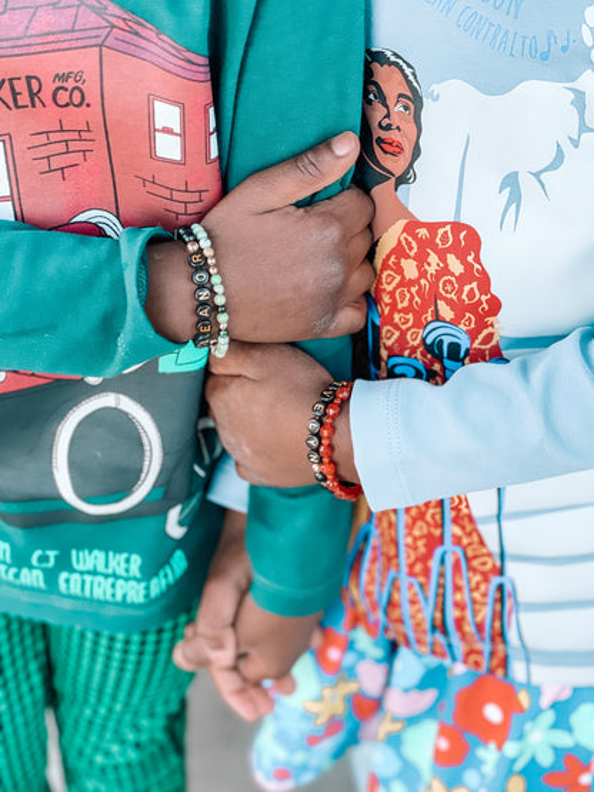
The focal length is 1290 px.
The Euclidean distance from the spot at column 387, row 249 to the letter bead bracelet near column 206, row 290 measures 8.2 cm.
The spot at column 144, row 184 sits 50.3 cm from the camera.
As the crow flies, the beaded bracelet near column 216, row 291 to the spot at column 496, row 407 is 11.7 cm.
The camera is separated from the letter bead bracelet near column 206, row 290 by 49.8 cm.
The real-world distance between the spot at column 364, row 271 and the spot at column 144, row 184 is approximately 9.7 cm.
